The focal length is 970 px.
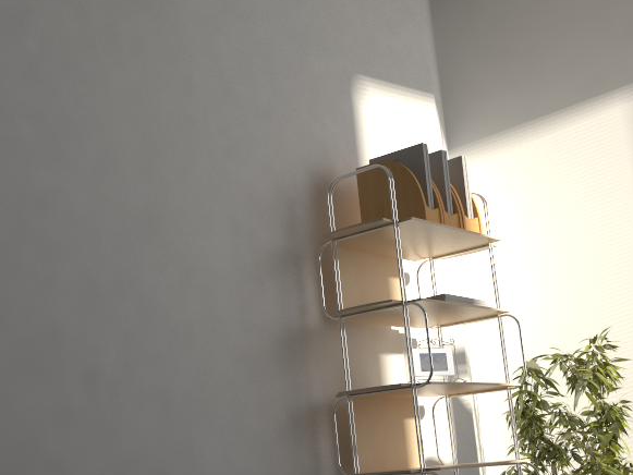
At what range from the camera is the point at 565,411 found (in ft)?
14.8

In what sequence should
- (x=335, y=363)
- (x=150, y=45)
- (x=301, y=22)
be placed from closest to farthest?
1. (x=150, y=45)
2. (x=335, y=363)
3. (x=301, y=22)

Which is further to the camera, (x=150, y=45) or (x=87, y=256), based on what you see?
(x=150, y=45)

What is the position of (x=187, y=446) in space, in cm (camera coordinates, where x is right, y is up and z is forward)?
(-35, -57, 259)

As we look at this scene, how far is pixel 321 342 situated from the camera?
3157 millimetres

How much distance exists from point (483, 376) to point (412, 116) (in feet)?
4.55

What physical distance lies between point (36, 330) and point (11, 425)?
0.24 m

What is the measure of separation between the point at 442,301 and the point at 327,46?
111 centimetres

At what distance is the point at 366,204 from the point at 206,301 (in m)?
0.74

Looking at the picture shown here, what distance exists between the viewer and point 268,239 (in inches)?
120

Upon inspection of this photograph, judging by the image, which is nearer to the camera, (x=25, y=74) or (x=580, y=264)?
(x=25, y=74)

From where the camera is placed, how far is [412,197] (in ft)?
10.3

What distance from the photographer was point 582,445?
394 cm

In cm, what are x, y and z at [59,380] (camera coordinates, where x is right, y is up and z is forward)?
(-63, -35, 230)

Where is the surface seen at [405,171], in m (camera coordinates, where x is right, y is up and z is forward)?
(0.29, 0.21, 3.17)

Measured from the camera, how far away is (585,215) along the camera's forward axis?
15.3 ft

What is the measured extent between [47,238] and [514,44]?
3.17 meters

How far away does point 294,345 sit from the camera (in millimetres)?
3042

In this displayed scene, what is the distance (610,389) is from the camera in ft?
12.8

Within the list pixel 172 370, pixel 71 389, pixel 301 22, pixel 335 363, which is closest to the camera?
pixel 71 389

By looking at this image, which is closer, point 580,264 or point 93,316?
point 93,316

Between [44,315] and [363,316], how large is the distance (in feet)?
3.71

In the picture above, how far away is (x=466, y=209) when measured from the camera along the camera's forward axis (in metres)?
3.36
